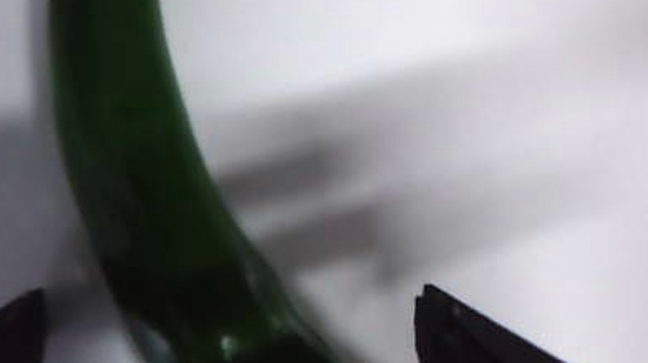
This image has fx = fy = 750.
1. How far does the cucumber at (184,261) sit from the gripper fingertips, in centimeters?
1.9
